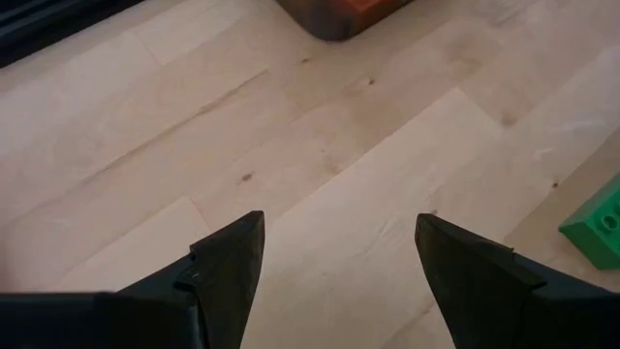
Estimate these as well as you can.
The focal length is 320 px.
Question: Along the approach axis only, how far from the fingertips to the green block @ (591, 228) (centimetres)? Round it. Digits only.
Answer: 6

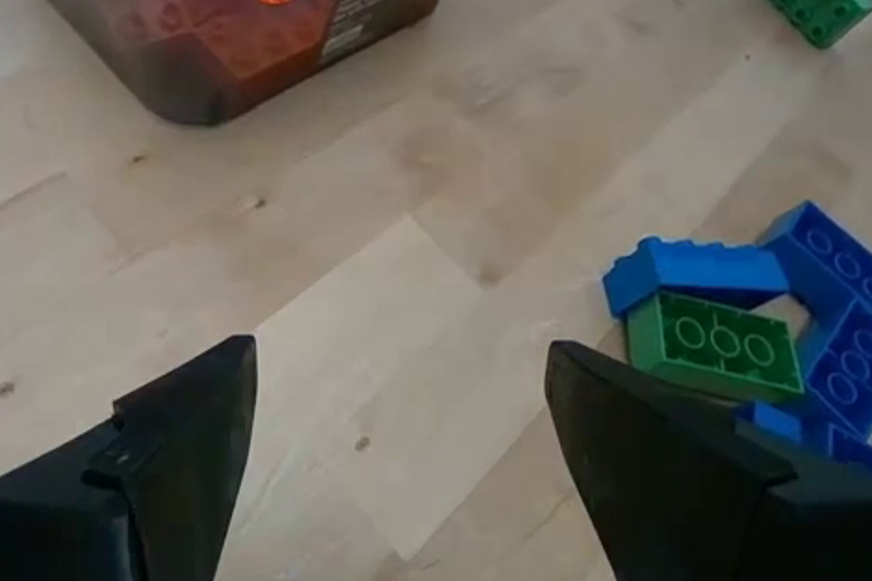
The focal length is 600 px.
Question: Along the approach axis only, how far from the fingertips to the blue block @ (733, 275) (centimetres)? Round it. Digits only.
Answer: 14

